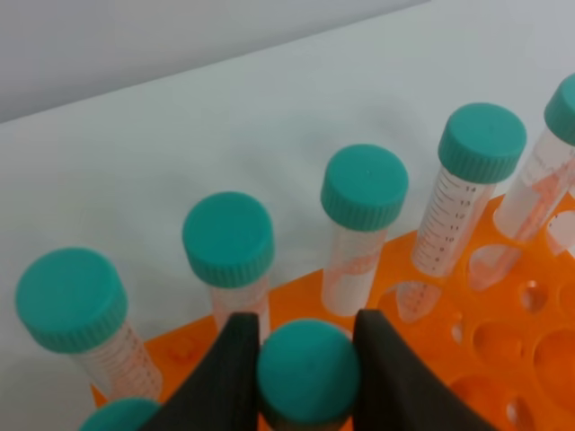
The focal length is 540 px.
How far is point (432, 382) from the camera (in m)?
0.09
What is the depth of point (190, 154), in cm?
32.6
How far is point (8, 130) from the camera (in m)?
0.33
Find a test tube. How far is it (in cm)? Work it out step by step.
Position in the image: (307, 373)
Edge pixels: (257, 374), (359, 374)
Apparent size = 359 - 257 = 102 px
Real size ~ 1.9 cm
Distance from the camera = focal length * real size / apparent size = 540 * 1.9 / 102 = 10.1 cm
